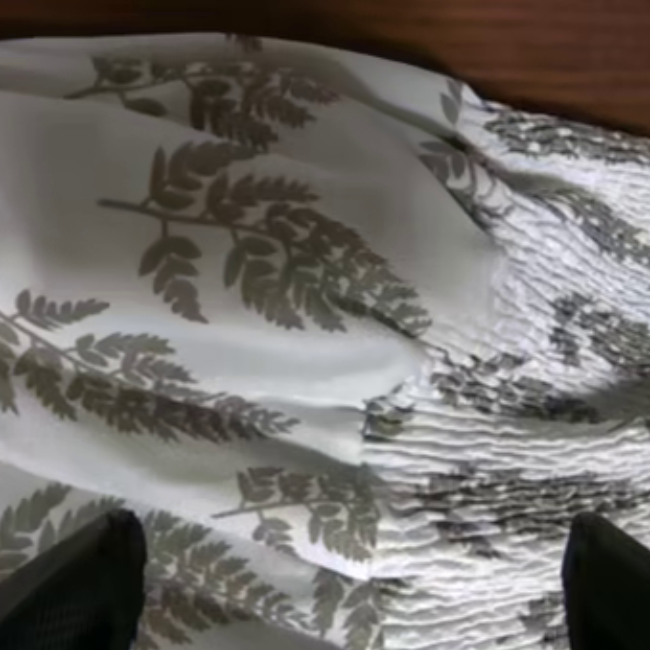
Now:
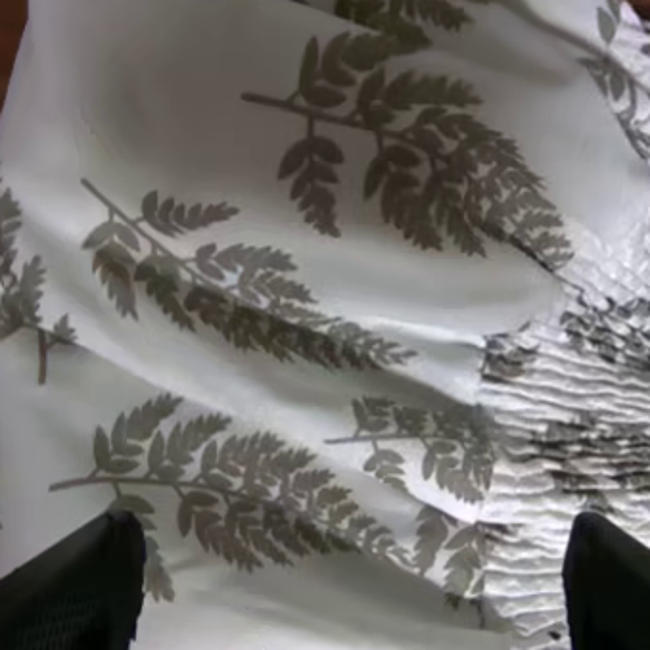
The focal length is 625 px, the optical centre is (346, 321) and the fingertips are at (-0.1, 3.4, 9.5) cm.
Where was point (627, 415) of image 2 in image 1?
[504, 462]
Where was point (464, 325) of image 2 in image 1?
[340, 392]
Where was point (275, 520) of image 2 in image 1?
[173, 598]
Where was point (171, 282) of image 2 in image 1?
[54, 372]
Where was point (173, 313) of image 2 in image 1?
[54, 404]
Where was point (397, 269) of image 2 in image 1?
[269, 346]
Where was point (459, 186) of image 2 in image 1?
[314, 270]
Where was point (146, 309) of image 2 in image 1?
[26, 402]
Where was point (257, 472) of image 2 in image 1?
[150, 552]
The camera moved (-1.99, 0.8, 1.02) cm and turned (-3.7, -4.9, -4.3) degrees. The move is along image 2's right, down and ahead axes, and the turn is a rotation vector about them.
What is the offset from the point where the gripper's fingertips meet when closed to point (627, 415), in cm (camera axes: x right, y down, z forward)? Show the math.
Match in image 1: (504, 462)
Lens distortion: small
Corrected for the turn = (504, 462) rotated by (3.7, 4.9, 4.3) degrees = (550, 437)
Shift in x = 550 − 627 = -77 px
Pixels from centre = 550 − 346 = 204 px
Depth = (focal length × move right − pixels from centre × move ahead) ÷ shift = (625 × (-1.99) − 204 × 1.02) ÷ (-77) = (-1243.75 − 208.08) ÷ (-77) = -1451.83 ÷ (-77) = 18.9 cm
Right of the camera = (x − centre x) × depth ÷ focal length = (627 − 346) × 18.9 ÷ 625 = 8.5 cm
Down from the camera = (y − centre y) × depth ÷ focal length = (415 − 321) × 18.9 ÷ 625 = 2.8 cm
Offset = (right, down, depth) − fingertips = (8.5, 2.8, 18.9) − (-0.1, 3.4, 9.5) = (8.6, -0.6, 9.4) cm
Between the fingers? no
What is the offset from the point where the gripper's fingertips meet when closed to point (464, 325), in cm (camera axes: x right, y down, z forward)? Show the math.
Match in image 1: (340, 392)
Lens distortion: small
Corrected for the turn = (340, 392) rotated by (3.7, 4.9, 4.3) degrees = (390, 353)
Shift in x = 390 − 464 = -74 px
Pixels from centre = 390 − 346 = 44 px
Depth = (focal length × move right − pixels from centre × move ahead) ÷ shift = (625 × (-1.99) − 44 × 1.02) ÷ (-74) = (-1243.75 − 44.88) ÷ (-74) = -1288.63 ÷ (-74) = 17.4 cm
Right of the camera = (x − centre x) × depth ÷ focal length = (464 − 346) × 17.4 ÷ 625 = 3.3 cm
Down from the camera = (y − centre y) × depth ÷ focal length = (325 − 321) × 17.4 ÷ 625 = 0.1 cm
Offset = (right, down, depth) − fingertips = (3.3, 0.1, 17.4) − (-0.1, 3.4, 9.5) = (3.4, -3.3, 7.9) cm
Between the fingers? no
